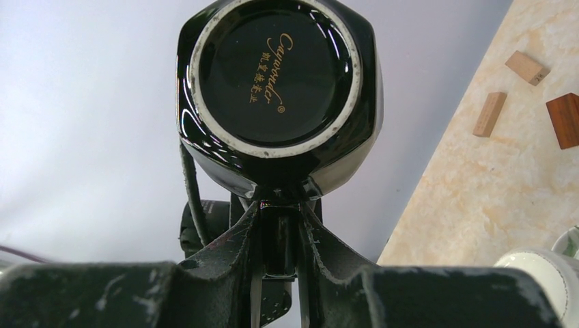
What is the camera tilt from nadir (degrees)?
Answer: 81°
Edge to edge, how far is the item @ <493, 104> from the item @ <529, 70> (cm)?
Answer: 3 cm
